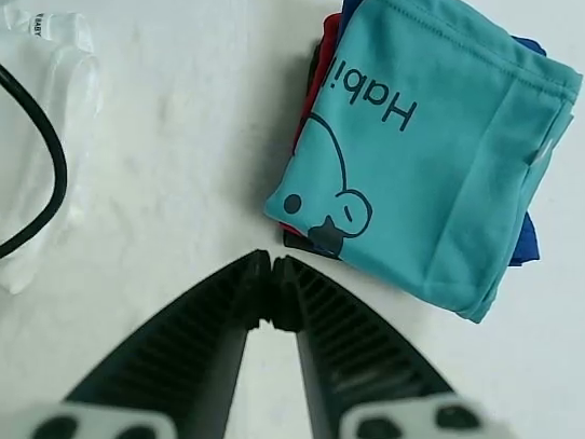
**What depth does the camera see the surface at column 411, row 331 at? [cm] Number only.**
34.0

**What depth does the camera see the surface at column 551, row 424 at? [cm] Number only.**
35.5

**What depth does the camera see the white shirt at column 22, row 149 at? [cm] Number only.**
29.4

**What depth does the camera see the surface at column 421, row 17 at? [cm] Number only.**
27.9

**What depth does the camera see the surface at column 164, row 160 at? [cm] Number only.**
31.6

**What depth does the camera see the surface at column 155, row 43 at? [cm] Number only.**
32.7

